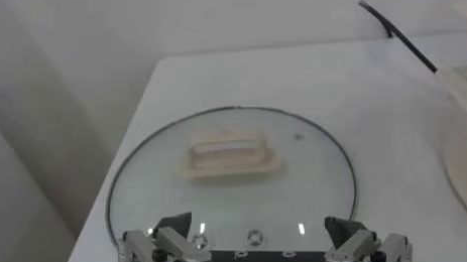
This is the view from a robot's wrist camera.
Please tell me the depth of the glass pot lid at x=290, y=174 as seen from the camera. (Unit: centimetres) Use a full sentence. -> The glass pot lid at x=290, y=174 has a depth from the camera of 36.9 cm.
